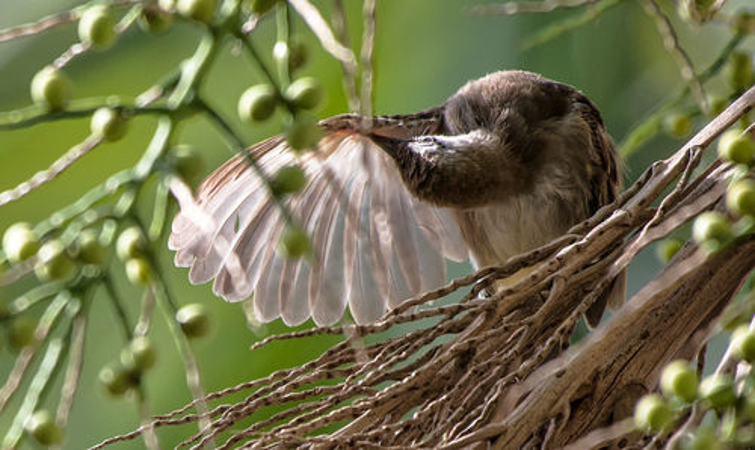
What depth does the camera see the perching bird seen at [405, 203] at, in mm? 529 millimetres
